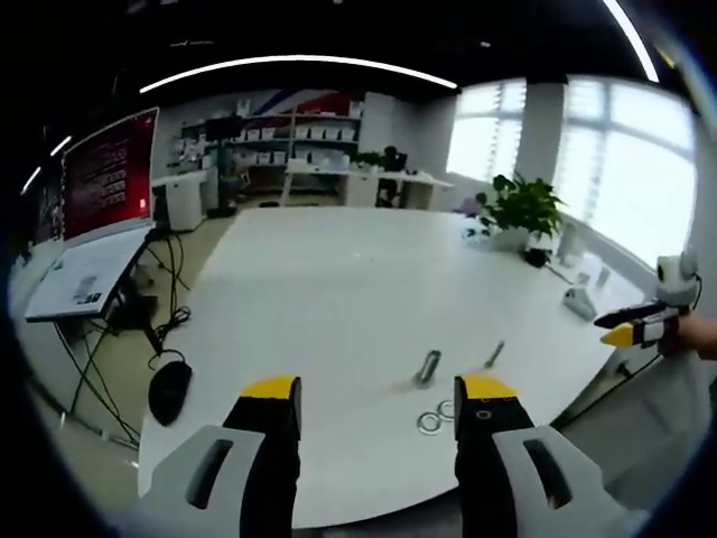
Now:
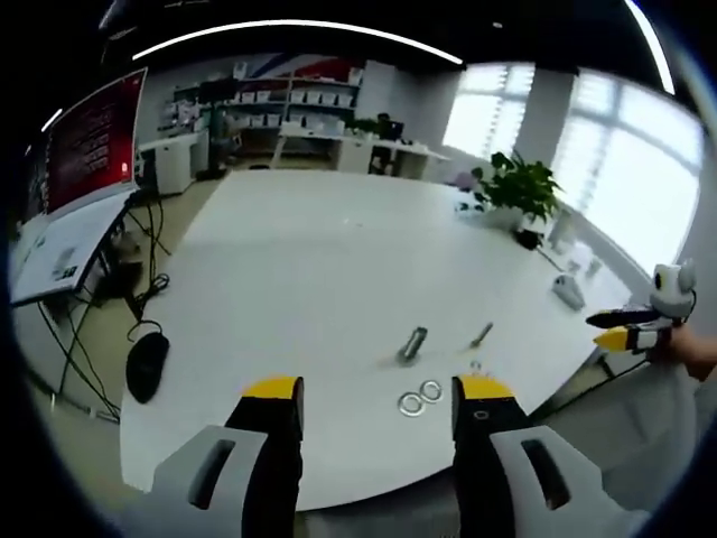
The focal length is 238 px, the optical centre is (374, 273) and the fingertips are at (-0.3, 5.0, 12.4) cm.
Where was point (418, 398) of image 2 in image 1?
[436, 417]
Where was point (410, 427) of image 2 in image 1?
[426, 445]
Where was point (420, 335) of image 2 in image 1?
[435, 358]
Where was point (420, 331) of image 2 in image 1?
[434, 354]
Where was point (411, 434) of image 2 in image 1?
[427, 451]
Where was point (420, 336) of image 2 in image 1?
[435, 359]
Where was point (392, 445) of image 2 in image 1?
[409, 462]
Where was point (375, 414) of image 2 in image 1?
[393, 434]
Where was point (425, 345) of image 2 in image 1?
[439, 367]
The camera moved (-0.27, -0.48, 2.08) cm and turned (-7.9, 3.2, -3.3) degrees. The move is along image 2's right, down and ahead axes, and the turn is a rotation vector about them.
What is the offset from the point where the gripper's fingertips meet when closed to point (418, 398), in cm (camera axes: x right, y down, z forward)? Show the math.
Match in image 1: (436, 417)
Lens distortion: too large to triangulate
Estimated depth ≈ 28.7 cm
Right of the camera ≈ 5.9 cm
Down from the camera ≈ 17.0 cm
Offset = (right, down, depth) − fingertips = (5.9, 17.0, 28.7) − (-0.3, 5.0, 12.4) = (6.2, 12.0, 16.3) cm
Between the fingers? no
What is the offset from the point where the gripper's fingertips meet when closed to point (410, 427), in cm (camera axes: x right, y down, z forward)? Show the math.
Match in image 1: (426, 445)
Lens distortion: too large to triangulate
Estimated depth ≈ 25.2 cm
Right of the camera ≈ 4.6 cm
Down from the camera ≈ 19.5 cm
Offset = (right, down, depth) − fingertips = (4.6, 19.5, 25.2) − (-0.3, 5.0, 12.4) = (4.9, 14.5, 12.8) cm
Between the fingers? no
